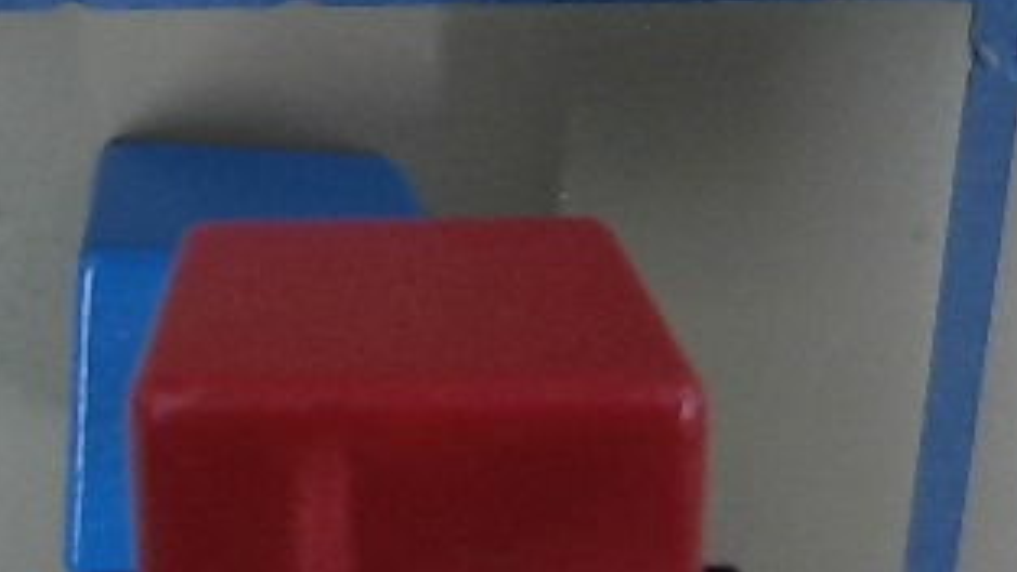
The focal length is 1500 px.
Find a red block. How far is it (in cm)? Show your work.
Position in the image: (420, 433)
Edge pixels: (141, 550), (700, 550)
Size in pixels = 700 − 141 = 559 px
Physical size ≈ 4.8 cm
Depth = focal length × physical size ÷ size in pixels = 1500 × 4.8 ÷ 559 = 12.9 cm
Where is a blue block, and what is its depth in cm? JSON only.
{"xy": [151, 190], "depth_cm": 22.0}
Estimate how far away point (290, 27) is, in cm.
23.8
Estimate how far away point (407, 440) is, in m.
0.125
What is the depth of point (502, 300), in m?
0.142
